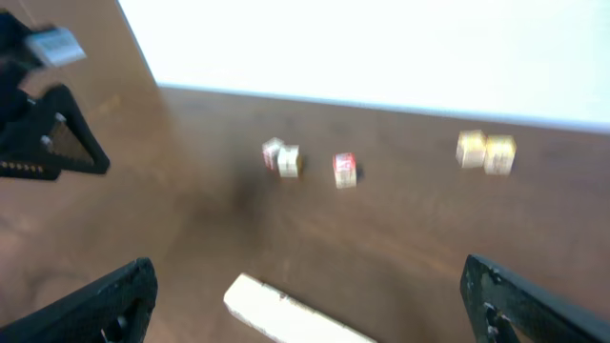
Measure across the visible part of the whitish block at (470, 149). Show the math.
Real size: about 3.6 cm
Endpoints: (457, 149), (485, 149)
Apparent size = 485 - 457 = 28 px
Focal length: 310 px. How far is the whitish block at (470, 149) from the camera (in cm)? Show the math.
Distance from the camera = focal length * real size / apparent size = 310 * 3.6 / 28 = 39.9 cm
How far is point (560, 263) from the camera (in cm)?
30.1
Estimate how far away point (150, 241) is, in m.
0.44
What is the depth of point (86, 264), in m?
0.42
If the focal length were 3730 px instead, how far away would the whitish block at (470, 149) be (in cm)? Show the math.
Distance from the camera = focal length * real size / apparent size = 3730 * 3.6 / 28 = 479.6 cm
